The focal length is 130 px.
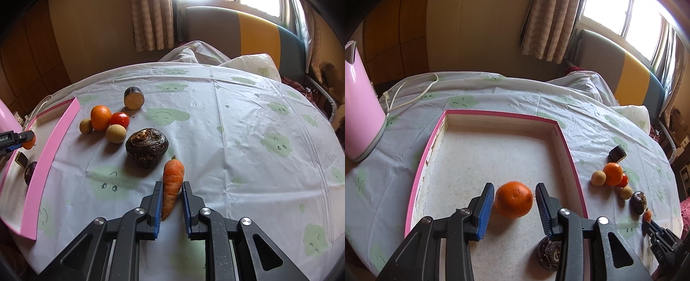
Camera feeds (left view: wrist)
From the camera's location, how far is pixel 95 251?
42 millimetres

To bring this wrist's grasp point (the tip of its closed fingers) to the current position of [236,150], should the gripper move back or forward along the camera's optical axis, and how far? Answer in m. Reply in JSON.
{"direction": "forward", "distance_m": 0.019}

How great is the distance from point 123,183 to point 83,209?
0.058 m

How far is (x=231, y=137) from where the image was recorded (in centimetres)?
16.2

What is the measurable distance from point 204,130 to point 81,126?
0.637 feet

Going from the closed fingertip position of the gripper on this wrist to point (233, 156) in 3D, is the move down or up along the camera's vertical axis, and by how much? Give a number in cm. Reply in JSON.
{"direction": "up", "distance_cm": 2.9}

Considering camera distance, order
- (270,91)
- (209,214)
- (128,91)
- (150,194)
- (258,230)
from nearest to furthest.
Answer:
(258,230)
(209,214)
(150,194)
(128,91)
(270,91)

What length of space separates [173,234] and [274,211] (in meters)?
0.106

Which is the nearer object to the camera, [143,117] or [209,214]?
[209,214]

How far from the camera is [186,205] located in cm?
9.0

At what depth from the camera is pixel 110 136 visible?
0.524ft

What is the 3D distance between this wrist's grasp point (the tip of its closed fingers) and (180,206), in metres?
0.022

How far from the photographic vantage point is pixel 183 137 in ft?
0.551

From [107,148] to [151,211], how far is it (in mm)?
123

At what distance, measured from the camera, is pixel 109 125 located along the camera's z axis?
18.5cm

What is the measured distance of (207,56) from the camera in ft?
1.806

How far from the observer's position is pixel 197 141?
16.2 cm

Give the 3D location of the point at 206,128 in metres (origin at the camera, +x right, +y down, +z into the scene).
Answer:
(0.047, -0.031, 0.176)

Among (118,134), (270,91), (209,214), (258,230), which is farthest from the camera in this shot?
(270,91)

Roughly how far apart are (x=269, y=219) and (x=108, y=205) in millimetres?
166

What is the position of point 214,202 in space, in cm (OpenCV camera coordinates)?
(4.0, 4.8, 11.4)

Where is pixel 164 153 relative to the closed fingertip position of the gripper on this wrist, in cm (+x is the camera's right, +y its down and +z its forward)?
(-0.9, -3.4, 1.3)

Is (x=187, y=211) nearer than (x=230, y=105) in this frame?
Yes

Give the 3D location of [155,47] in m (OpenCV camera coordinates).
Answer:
(-0.125, -0.783, 0.774)

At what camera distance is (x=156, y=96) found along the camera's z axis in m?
0.237

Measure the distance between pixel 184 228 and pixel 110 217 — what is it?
73 mm
